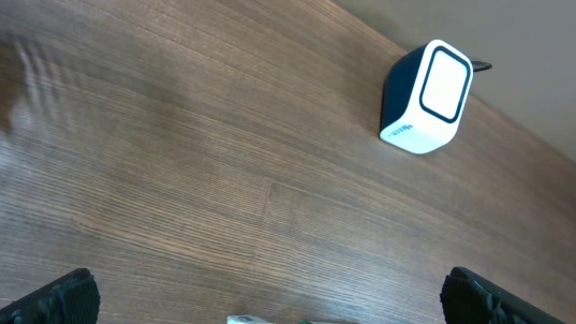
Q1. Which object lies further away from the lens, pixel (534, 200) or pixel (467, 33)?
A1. Pixel (534, 200).

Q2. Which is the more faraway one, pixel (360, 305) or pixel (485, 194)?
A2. Pixel (485, 194).

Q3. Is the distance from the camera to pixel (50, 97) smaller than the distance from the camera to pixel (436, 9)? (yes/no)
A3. Yes.

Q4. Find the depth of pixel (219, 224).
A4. 33.3 cm.

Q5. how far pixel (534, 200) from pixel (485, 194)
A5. 14.8 cm.

